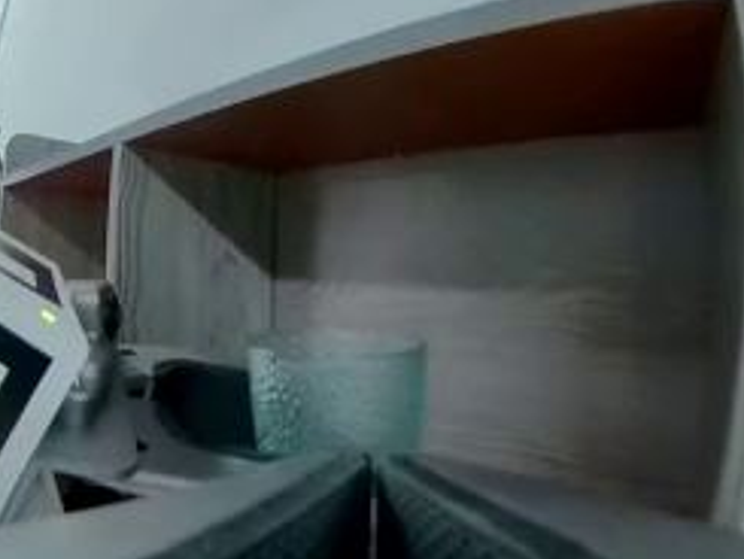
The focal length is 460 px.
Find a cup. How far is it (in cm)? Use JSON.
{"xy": [344, 390], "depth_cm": 15.3}
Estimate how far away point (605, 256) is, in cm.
22.6
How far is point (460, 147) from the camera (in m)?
0.275
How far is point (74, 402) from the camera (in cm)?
11.3
